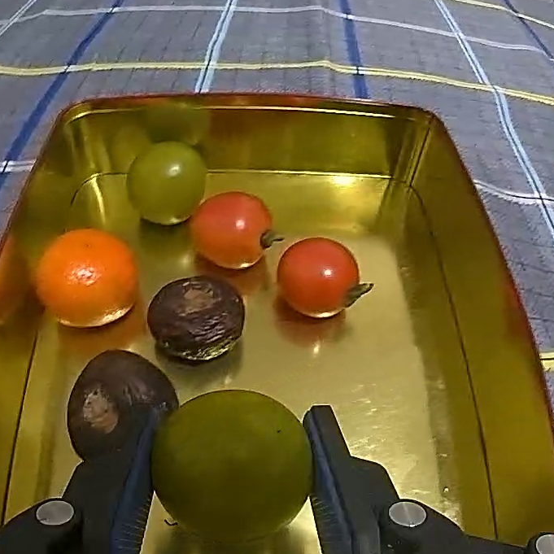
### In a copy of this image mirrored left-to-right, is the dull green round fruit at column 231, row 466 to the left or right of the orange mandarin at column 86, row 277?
Left

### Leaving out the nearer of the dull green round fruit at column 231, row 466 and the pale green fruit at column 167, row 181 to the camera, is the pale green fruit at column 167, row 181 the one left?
Yes

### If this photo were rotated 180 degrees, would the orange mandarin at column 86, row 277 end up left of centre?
No

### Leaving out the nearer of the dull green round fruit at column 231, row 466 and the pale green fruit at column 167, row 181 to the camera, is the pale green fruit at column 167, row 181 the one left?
Yes

